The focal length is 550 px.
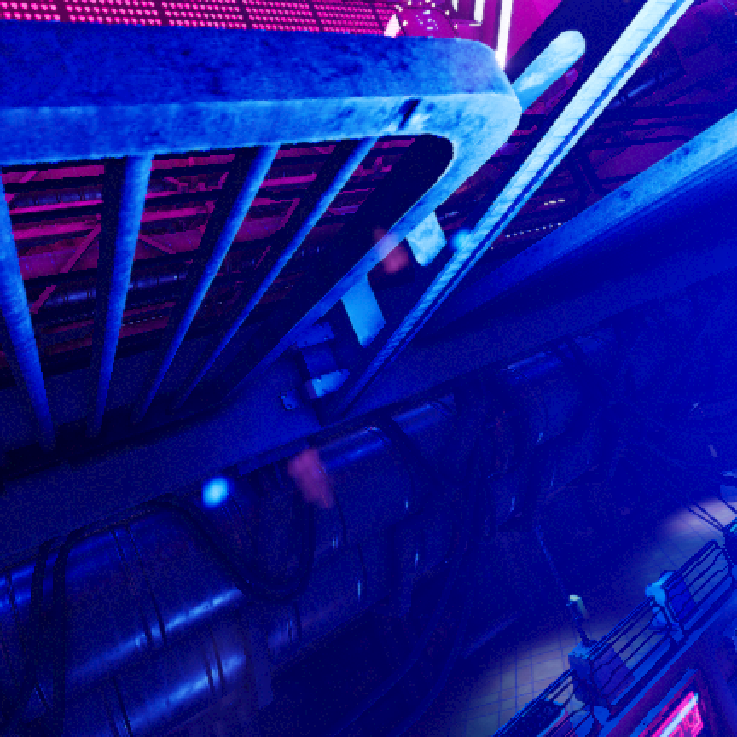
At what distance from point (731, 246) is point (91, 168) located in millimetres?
13097

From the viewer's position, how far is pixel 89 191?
12.8 metres

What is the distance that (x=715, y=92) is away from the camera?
47.0 feet

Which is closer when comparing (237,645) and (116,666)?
(116,666)

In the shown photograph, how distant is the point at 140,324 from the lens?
14.6 meters

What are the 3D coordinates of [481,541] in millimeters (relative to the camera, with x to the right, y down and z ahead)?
(799, 1215, 3936)

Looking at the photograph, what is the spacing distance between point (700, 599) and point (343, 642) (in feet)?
32.3

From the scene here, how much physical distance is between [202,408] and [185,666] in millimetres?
2758

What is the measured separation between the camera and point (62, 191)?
492 inches

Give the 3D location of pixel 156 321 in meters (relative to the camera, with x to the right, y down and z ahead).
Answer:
(-5.86, -1.32, 14.85)

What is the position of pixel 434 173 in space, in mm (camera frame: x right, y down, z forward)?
(119, -357, 982)

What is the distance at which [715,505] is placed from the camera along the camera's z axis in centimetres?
2117

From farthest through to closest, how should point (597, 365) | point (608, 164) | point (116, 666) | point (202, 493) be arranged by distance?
point (608, 164) → point (597, 365) → point (202, 493) → point (116, 666)

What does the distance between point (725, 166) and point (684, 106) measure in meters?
5.14

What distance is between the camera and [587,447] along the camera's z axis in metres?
6.91

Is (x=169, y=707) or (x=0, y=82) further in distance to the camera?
(x=169, y=707)

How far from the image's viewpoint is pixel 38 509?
7.45 feet

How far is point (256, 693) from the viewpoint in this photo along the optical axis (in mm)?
4562

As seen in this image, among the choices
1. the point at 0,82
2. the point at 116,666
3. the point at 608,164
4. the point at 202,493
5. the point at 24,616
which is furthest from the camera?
the point at 608,164

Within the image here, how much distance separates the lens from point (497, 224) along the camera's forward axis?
1747mm

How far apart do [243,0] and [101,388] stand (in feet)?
69.1

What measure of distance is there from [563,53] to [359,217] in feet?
2.30
